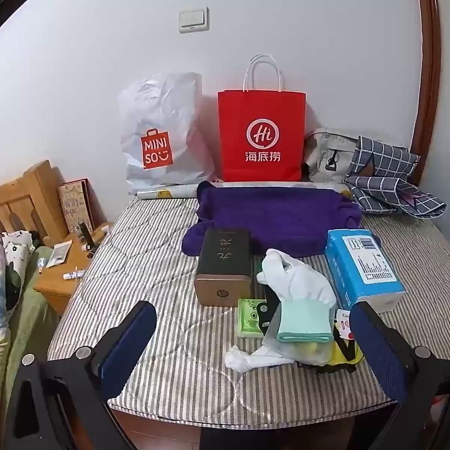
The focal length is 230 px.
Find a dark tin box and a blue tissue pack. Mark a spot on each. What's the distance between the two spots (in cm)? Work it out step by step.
Dark tin box: pixel (224, 269), depth ~ 32.5 cm
Blue tissue pack: pixel (363, 269), depth ~ 32.7 cm
Offset in the image plane ~ 21.1 cm
Depth offset = 32.7 - 32.5 = 0.2 cm
Straight-line distance = sqrt(offset in the image plane**2 + depth offset**2) = sqrt(21.1**2 + 0.2**2) = 21.1 cm
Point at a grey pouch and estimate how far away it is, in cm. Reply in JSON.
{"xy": [329, 156], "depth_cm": 62.1}
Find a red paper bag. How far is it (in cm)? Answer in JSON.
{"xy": [261, 138], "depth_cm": 57.6}
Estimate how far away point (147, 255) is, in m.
0.434
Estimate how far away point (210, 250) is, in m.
0.355
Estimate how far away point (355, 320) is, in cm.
9.6
